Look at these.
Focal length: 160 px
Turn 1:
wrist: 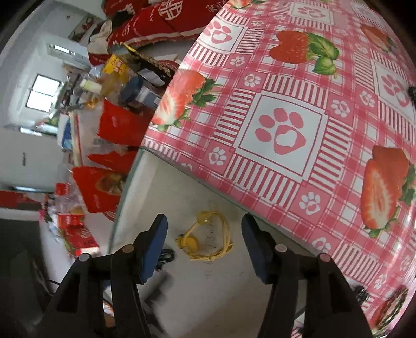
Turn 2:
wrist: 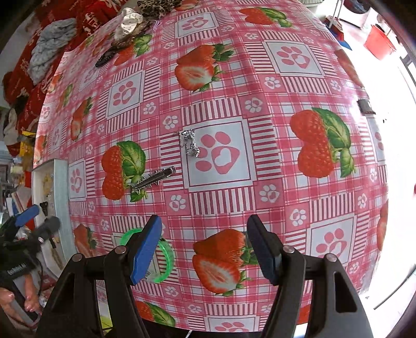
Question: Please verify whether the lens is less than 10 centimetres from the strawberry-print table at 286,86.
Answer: no

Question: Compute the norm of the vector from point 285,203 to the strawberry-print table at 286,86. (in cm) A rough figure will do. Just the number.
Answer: 13

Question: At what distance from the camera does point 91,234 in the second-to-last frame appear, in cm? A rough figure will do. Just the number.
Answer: 152

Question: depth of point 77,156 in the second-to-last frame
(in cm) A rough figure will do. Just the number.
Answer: 53

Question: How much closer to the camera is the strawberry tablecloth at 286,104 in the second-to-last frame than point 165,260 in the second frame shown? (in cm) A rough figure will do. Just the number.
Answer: 5

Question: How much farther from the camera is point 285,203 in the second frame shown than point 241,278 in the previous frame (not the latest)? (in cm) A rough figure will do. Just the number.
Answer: 2

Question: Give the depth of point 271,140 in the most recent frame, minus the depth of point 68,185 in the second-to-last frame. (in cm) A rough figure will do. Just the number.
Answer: -26

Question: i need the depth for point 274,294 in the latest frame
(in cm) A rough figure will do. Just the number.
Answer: 14

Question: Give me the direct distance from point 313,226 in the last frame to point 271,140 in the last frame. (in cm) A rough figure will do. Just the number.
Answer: 10

